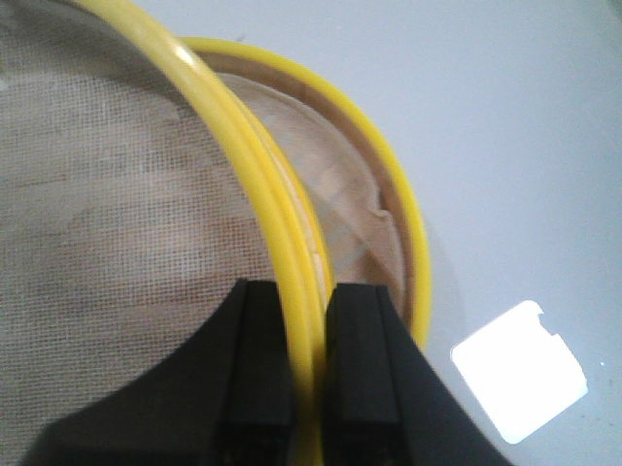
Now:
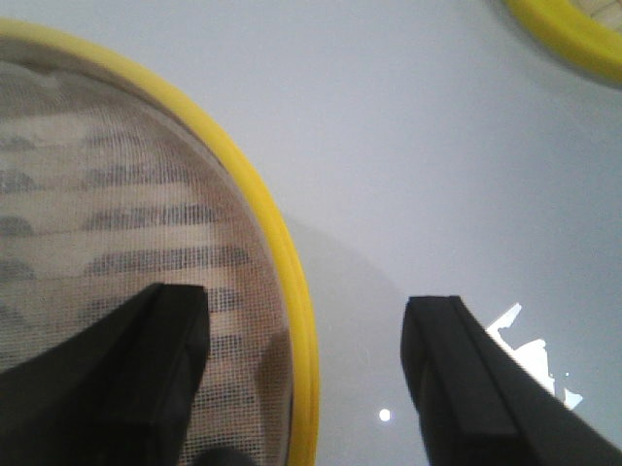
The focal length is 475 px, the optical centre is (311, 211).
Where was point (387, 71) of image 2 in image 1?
[502, 43]
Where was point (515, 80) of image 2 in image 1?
out of view
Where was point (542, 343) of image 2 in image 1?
out of view
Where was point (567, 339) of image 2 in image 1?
out of view
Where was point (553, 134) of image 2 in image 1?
out of view
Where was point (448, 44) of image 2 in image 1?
[565, 21]
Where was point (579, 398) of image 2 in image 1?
out of view
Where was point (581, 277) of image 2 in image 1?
out of view
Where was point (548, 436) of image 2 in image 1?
on the gripper
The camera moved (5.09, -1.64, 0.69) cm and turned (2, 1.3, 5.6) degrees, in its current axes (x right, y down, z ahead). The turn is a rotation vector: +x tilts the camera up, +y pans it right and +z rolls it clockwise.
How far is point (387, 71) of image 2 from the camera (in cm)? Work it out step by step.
In image 1: (502, 43)
Lens distortion: small
With the camera's turn undone = (502, 43) rotated by (-2, -1.3, -5.6) degrees = (471, 46)
Shift in x = 471 - 387 = 84 px
Pixels from centre = 471 - 311 = 160 px
Depth = (focal length · move right - pixels from centre · move ahead) / shift = (475 · 5.09 - 160 · 0.69) / 84 = (2417.75 - 110.4) / 84 = 2307.35 / 84 = 27.5 cm
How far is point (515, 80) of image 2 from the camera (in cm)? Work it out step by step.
In image 1: out of view, so can't triangulate
Estimated depth ≈ 27.9 cm
